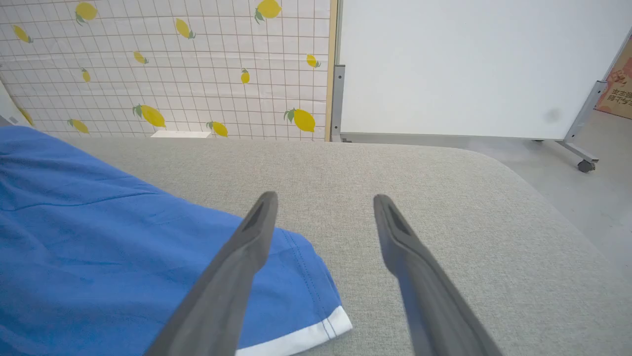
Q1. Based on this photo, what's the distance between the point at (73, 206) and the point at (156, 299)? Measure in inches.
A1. That's roughly 5.5 inches.

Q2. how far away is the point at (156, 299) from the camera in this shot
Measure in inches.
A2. It's about 8.0 inches away.

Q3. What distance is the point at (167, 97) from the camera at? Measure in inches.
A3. It's about 34.9 inches away.

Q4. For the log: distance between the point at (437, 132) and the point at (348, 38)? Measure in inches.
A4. approx 23.1 inches

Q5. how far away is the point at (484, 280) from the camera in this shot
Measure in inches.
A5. It's roughly 8.8 inches from the lens.

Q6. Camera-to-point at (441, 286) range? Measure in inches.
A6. About 2.5 inches.

